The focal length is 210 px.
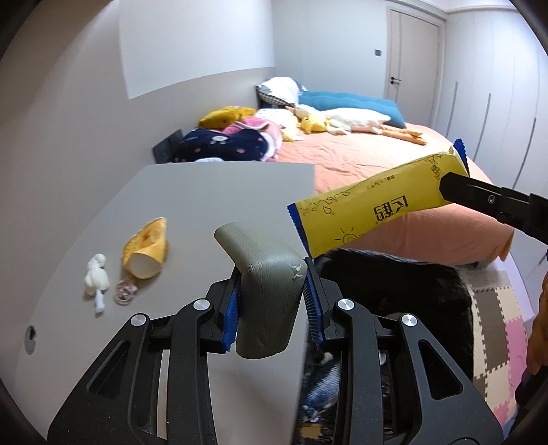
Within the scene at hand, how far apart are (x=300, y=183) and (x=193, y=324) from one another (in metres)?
0.381

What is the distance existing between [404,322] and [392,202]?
0.081 meters

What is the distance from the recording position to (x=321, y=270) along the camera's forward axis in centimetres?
33.9

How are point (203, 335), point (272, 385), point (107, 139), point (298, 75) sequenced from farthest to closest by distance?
point (298, 75) → point (107, 139) → point (272, 385) → point (203, 335)

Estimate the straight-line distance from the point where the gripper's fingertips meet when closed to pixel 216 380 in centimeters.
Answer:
14.8

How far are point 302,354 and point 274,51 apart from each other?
311.8cm

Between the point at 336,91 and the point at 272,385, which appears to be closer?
the point at 272,385

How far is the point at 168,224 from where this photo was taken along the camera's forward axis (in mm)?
346

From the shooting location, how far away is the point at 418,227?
84.2cm

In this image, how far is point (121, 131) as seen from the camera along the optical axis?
0.420 metres

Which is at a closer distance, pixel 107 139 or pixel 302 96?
pixel 107 139

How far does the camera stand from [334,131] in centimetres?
141.3

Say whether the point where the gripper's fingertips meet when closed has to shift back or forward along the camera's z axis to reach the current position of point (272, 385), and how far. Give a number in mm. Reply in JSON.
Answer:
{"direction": "forward", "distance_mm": 30}

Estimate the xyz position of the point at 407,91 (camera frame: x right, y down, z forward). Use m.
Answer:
(1.921, -1.861, 2.228)

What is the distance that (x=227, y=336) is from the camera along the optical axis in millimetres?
67

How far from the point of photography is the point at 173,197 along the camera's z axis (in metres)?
0.407

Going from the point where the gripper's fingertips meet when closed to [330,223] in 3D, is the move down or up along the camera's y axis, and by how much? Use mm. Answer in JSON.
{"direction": "up", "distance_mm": 32}

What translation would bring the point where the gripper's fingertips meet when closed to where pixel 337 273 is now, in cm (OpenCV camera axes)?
(11.6, 6.9, 24.8)

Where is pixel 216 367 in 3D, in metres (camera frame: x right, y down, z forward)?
(-0.062, 0.155, 0.175)

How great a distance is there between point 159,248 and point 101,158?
0.351m

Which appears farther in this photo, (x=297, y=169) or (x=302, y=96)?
(x=302, y=96)

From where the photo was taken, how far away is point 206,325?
7.0 cm

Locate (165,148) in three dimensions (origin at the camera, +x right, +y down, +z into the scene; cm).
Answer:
(-37.4, -23.8, 62.2)

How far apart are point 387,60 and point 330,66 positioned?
2.834ft

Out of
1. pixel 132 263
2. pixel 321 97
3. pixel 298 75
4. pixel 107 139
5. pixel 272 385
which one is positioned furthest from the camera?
pixel 298 75

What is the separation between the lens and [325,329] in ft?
0.221

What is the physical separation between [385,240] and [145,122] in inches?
42.47
